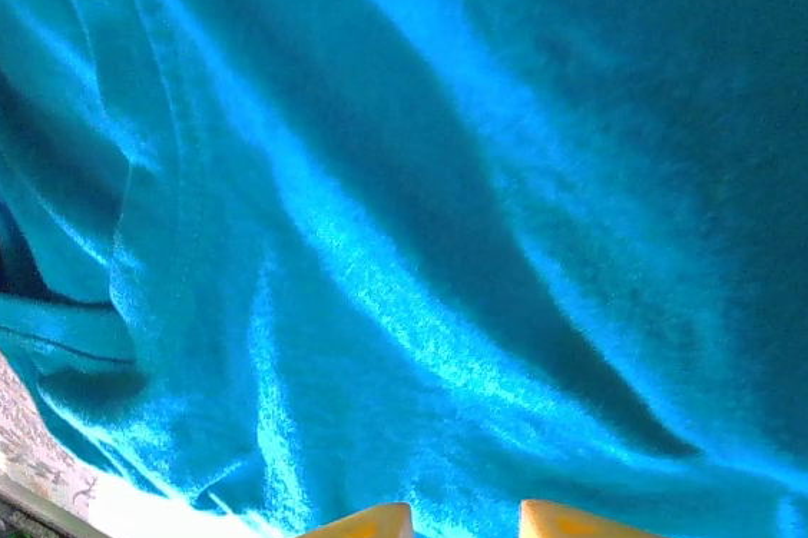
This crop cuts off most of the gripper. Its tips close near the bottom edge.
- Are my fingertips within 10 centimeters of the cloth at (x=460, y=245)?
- yes
